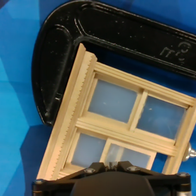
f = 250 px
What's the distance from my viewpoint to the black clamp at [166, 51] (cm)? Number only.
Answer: 26
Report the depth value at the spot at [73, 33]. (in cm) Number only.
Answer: 26
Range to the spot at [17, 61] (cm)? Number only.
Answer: 27
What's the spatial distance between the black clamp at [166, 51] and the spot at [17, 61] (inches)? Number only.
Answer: 6
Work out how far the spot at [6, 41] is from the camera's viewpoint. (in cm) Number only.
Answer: 27
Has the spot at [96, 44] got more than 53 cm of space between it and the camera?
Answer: No
